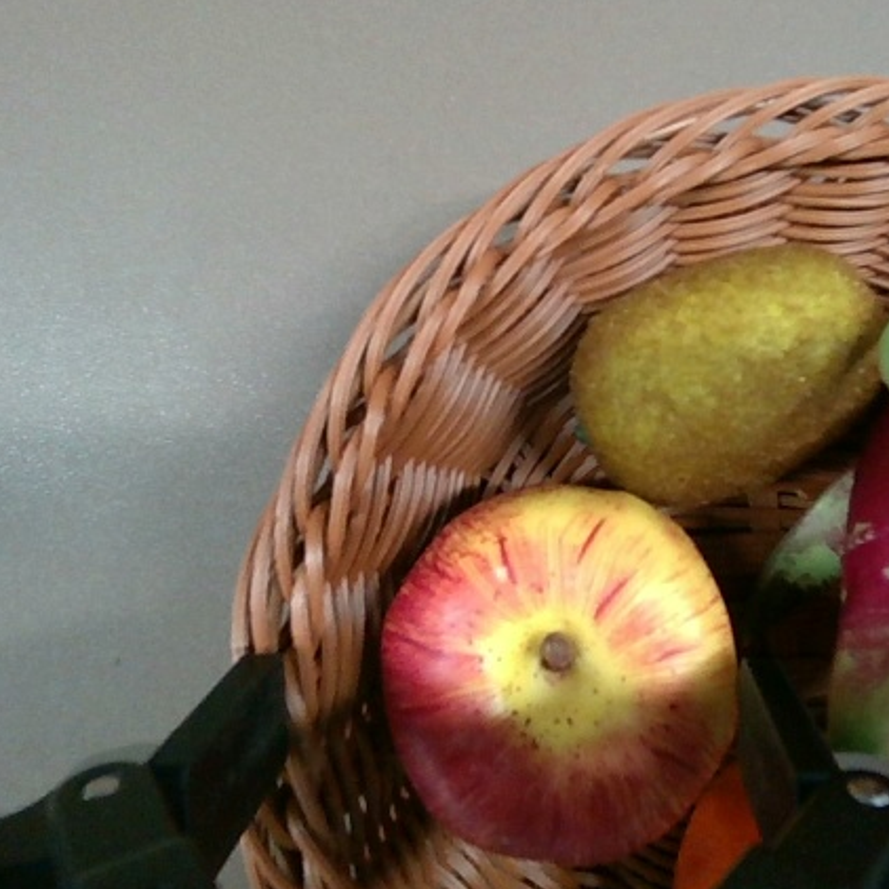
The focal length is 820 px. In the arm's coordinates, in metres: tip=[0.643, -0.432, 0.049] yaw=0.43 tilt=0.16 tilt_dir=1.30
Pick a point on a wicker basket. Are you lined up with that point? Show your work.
Wicker basket: pixel (437, 371)
Going straight down, the gripper lands at: (515, 709)
Gap right in the image ≈ -0.014 m
Gap up in the image ≈ 0.068 m
Image right, in the arm's axes = (cos(yaw), sin(yaw)) = (cos(0.43), sin(0.43)) = (0.909, 0.417)
Image up, in the arm's axes = (-sin(yaw), cos(yaw)) = (-0.417, 0.909)
Move = gap right × image right + gap up × image up = -0.014 × (0.909, 0.417) + 0.068 × (-0.417, 0.909) = (-0.041, 0.056) m
Goal = tip + move = (0.643, -0.432) + (-0.041, 0.056) = (0.602, -0.376) m
Length of the move = √((-0.041)² + 0.056²) = 0.069 m
Lined up (within 0.02 m)? 0.069 ≥ 0.02, so no
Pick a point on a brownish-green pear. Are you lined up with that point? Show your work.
Brownish-green pear: pixel (729, 367)
Going straight down, the gripper lands at: (515, 709)
Gap right in the image ≈ 0.042 m
Gap up in the image ≈ 0.068 m
Image right, in the arm's axes = (cos(yaw), sin(yaw)) = (cos(0.43), sin(0.43)) = (0.909, 0.417)
Image up, in the arm's axes = (-sin(yaw), cos(yaw)) = (-0.417, 0.909)
Move = gap right × image right + gap up × image up = 0.042 × (0.909, 0.417) + 0.068 × (-0.417, 0.909) = (0.010, 0.079) m
Goal = tip + move = (0.643, -0.432) + (0.010, 0.079) = (0.653, -0.353) m
Length of the move = √(0.010² + 0.079²) = 0.080 m
Lined up (within 0.02 m)? 0.080 ≥ 0.02, so no
